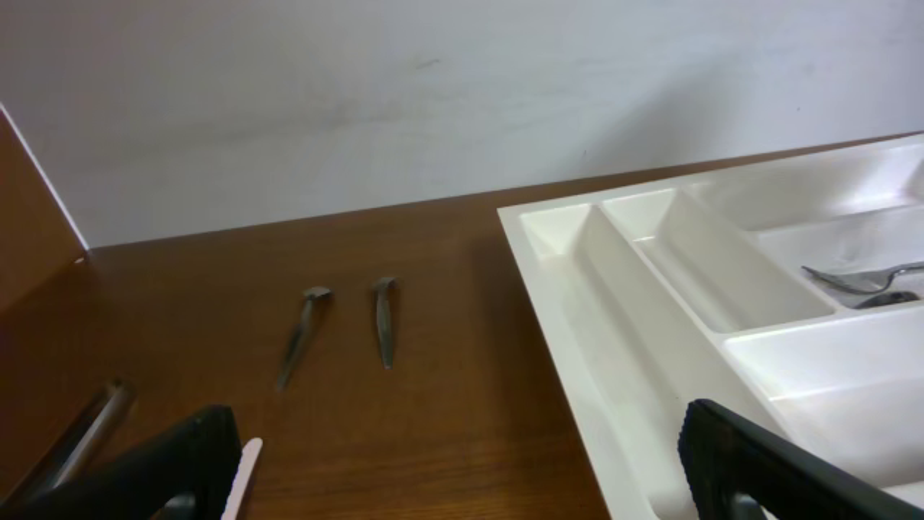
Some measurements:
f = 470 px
### Horizontally speaking, is the fork right of the tool tip?
Yes

### What is the forward (approach-axis) distance from the jaw tips to the fork in meters?
0.244

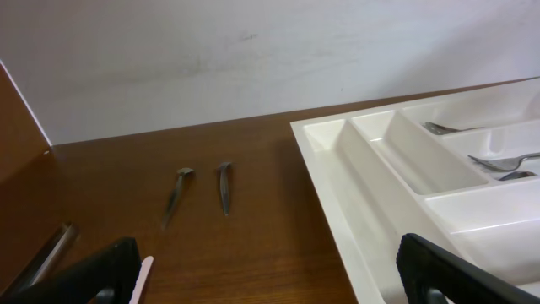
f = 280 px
### Horizontally speaking, is the fork located at (x=504, y=165) right of the tool tip?
Yes

### What is the forward (approach-axis) distance from the jaw tips to the fork located at (x=504, y=165) in meters?
0.245

